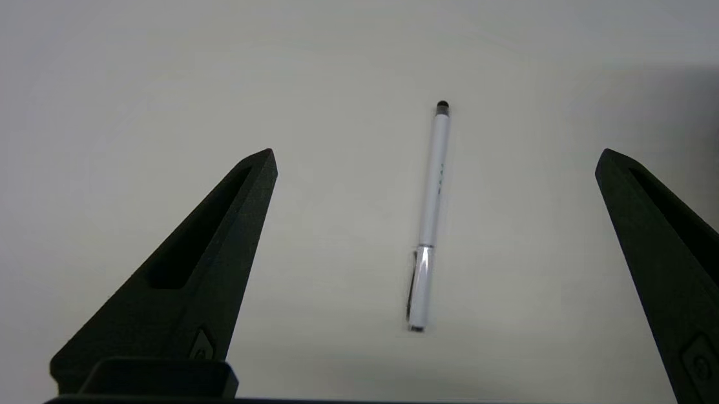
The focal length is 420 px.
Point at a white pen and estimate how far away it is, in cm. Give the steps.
Pixel: (419, 288)
Edge pixels: (415, 330), (441, 101)
Size in the image = √((441 - 415)² + (330 - 101)²) = 230 px
Physical size ≈ 15.5 cm
Depth = focal length × physical size / size in the image = 420 × 15.5 / 230 = 28.3 cm
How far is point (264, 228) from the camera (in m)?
0.273
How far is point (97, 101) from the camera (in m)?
0.307
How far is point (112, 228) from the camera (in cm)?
27.6
